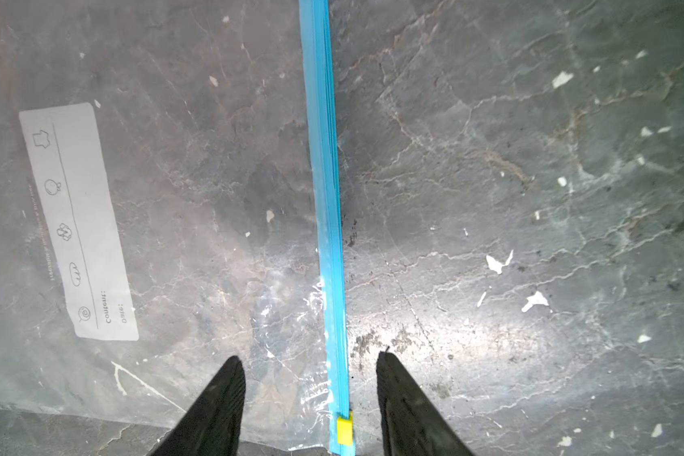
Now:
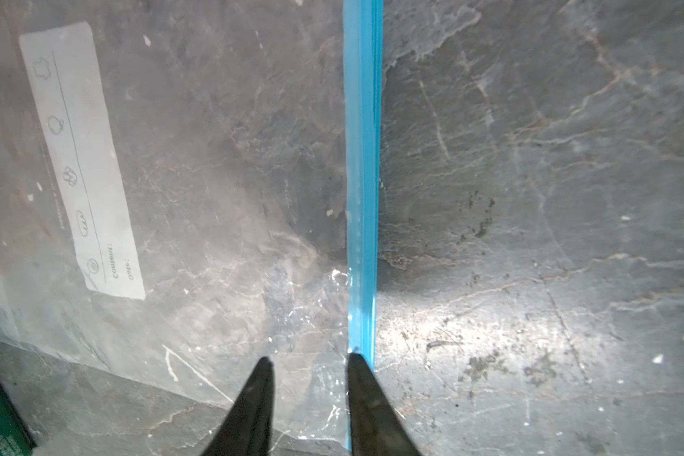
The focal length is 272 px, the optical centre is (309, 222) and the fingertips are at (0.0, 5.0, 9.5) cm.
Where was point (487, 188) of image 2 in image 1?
[350, 212]
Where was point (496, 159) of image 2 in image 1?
[353, 192]
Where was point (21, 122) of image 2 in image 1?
[15, 184]
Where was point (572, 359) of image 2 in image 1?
[419, 329]
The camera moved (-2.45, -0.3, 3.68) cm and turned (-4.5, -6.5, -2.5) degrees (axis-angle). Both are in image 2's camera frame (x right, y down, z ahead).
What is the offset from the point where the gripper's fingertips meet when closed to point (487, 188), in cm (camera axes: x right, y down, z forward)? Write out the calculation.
Match in image 1: (350, 212)
Lens distortion: small
Corrected for the turn = (350, 212) rotated by (4.5, 6.5, 2.5) degrees = (383, 193)
Disparity in x = 383 - 487 = -104 px
Pixels from centre = 383 - 309 = 74 px
Depth = (focal length * move right - pixels from centre * move ahead) / disparity = (272 * (-2.45) - 74 * 3.68) / (-104) = (-666.4 - 272.32) / (-104) = -938.72 / (-104) = 9.0 cm
Right of the camera = (x - centre x) * depth / focal length = (487 - 309) * 9.0 / 272 = 5.9 cm
Down from the camera = (y - centre y) * depth / focal length = (188 - 222) * 9.0 / 272 = -1.1 cm
Offset = (right, down, depth) - fingertips = (5.9, -1.1, 9.0) - (0.0, 5.0, 9.5) = (5.9, -6.1, -0.5) cm
Would closing now pinch that exact spot? no
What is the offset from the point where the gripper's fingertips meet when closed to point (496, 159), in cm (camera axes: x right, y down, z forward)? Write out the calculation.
Match in image 1: (353, 192)
Lens distortion: small
Corrected for the turn = (353, 192) rotated by (4.5, 6.5, 2.5) degrees = (388, 172)
Disparity in x = 388 - 496 = -108 px
Pixels from centre = 388 - 309 = 79 px
Depth = (focal length * move right - pixels from centre * move ahead) / disparity = (272 * (-2.45) - 79 * 3.68) / (-108) = (-666.4 - 290.72) / (-108) = -957.12 / (-108) = 8.9 cm
Right of the camera ~ 6.1 cm
Down from the camera ~ -1.9 cm
Offset = (right, down, depth) - fingertips = (6.1, -1.9, 8.9) - (0.0, 5.0, 9.5) = (6.1, -6.9, -0.6) cm
Would closing now pinch that exact spot? no
